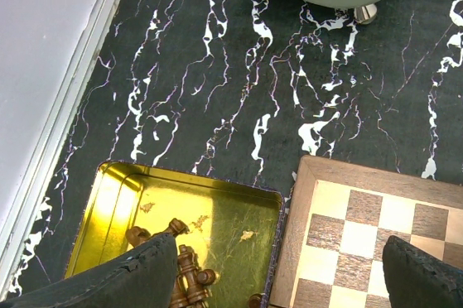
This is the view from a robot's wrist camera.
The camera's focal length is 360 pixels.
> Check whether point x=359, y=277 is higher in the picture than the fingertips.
no
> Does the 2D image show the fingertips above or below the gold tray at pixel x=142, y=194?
below
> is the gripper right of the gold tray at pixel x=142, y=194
yes
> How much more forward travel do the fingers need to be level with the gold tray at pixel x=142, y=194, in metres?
0.156 m
